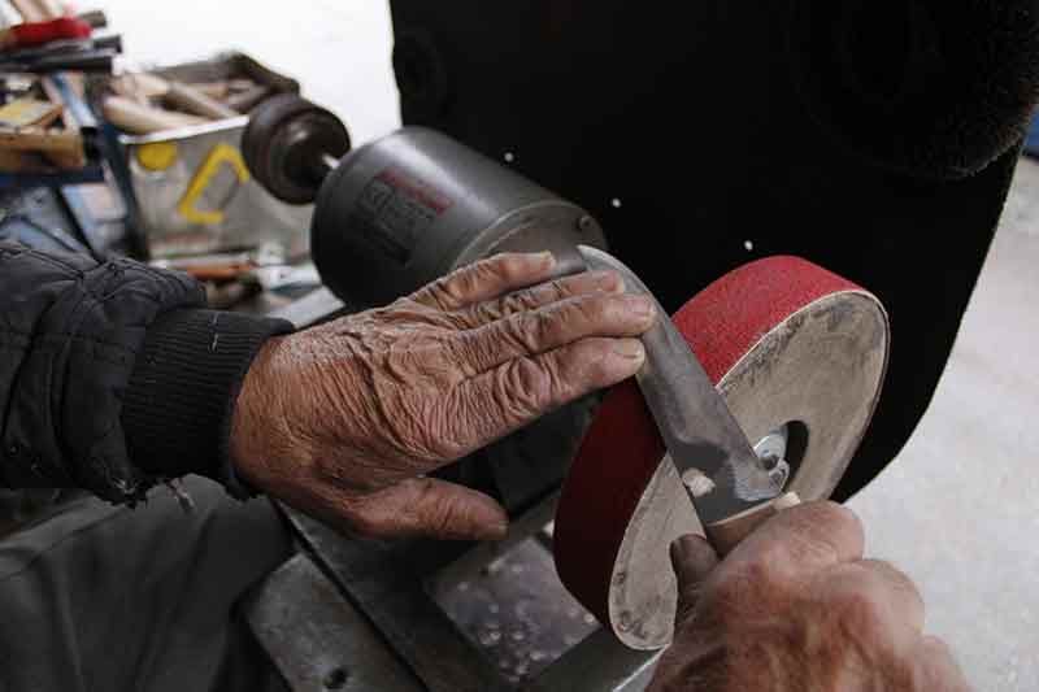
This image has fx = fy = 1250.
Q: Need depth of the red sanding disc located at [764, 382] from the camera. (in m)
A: 0.693 m
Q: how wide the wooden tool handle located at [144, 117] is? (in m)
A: 0.033 m
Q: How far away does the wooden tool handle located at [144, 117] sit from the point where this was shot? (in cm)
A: 144.1 cm
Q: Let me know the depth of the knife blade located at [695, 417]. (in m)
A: 0.640 m
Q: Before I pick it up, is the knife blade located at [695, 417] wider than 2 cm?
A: yes
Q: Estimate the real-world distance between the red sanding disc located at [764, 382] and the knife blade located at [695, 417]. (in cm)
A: 7.2 cm
